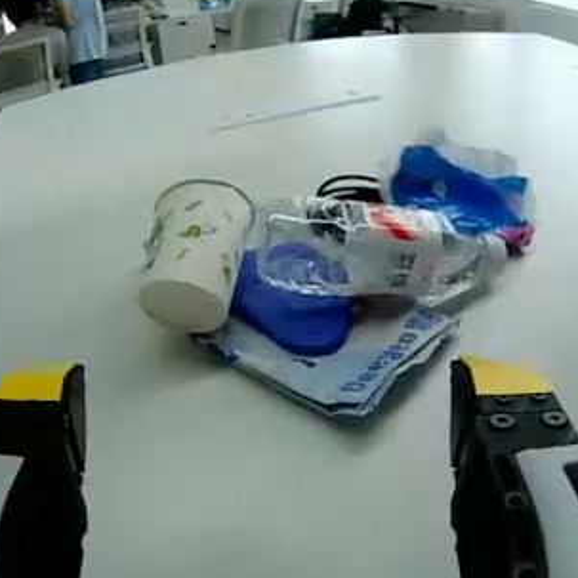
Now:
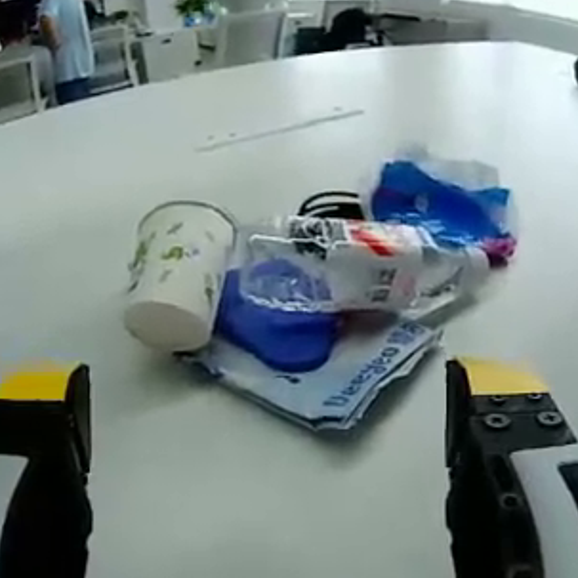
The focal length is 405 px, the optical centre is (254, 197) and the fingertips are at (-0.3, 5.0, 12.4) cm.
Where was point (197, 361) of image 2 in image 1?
[212, 343]
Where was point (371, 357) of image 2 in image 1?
[388, 343]
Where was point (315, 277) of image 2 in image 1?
[333, 260]
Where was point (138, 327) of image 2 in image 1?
[153, 306]
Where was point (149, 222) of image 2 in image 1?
[167, 199]
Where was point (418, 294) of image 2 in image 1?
[436, 281]
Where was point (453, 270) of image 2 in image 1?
[471, 257]
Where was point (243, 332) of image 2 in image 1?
[259, 314]
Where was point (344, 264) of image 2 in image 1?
[363, 247]
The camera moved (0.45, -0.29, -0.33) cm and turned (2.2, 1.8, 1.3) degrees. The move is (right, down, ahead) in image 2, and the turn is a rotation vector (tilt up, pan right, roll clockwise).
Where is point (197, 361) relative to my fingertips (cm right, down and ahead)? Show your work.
Match in image 1: (212, 343)
Lens distortion: small
Without the rotation = (212, 343) rotated by (-2.2, -1.8, -1.3) degrees = (202, 362)
Disparity in x = 202 - 197 = 5 px, too small to triangulate
Estimated depth ≈ 23.7 cm
Right of the camera ≈ -3.6 cm
Down from the camera ≈ 10.2 cm
From the fingertips = (right, down, depth) - fingertips = (-3.6, 10.2, 23.7) - (-0.3, 5.0, 12.4) = (-3.3, 5.2, 11.3) cm
Between the fingers? no
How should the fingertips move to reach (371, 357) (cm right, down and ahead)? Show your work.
Match in image 1: (388, 343)
Lens distortion: too large to triangulate
Estimated depth ≈ 22.1 cm
Right of the camera ≈ 6.9 cm
Down from the camera ≈ 9.5 cm
From the fingertips = (right, down, depth) - fingertips = (6.9, 9.5, 22.1) - (-0.3, 5.0, 12.4) = (7.2, 4.5, 9.7) cm
Between the fingers? no
